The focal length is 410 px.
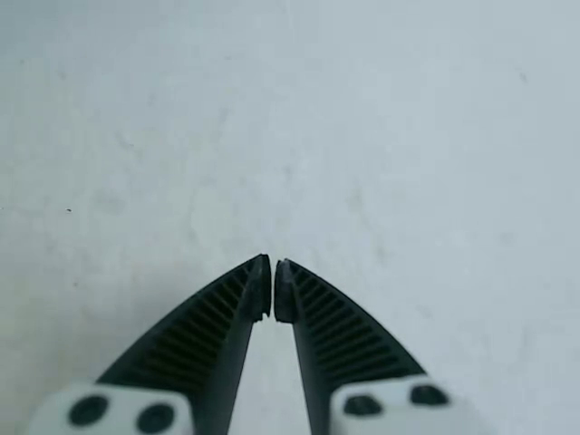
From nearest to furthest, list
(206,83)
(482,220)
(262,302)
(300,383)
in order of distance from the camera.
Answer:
(262,302) → (300,383) → (482,220) → (206,83)

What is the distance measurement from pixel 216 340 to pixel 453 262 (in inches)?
6.02

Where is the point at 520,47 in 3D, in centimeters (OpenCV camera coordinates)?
(15.1, -11.6, 28.0)

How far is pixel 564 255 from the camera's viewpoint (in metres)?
0.214

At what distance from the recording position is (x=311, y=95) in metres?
0.260

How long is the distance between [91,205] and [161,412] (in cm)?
18.1

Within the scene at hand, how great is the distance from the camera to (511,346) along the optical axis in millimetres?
193

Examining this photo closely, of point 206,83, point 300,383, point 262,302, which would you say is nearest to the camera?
point 262,302

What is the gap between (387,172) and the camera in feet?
0.772

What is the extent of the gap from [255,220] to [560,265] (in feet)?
0.527

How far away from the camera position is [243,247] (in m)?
0.214

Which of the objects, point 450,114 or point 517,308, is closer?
point 517,308

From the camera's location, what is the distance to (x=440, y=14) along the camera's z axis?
11.57 inches

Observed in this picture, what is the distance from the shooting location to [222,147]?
9.56 inches

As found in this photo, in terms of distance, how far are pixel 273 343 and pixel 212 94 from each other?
159 millimetres

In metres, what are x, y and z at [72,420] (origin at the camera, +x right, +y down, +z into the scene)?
(-0.039, 0.035, 0.070)

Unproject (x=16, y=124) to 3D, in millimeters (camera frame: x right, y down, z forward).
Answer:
(-172, -57, 250)

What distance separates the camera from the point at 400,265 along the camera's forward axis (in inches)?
8.30

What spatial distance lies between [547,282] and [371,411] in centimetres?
17.3

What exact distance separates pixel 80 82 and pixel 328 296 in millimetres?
239

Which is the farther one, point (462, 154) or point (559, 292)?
point (462, 154)

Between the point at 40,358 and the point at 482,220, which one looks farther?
the point at 482,220

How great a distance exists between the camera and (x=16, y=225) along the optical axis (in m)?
0.220
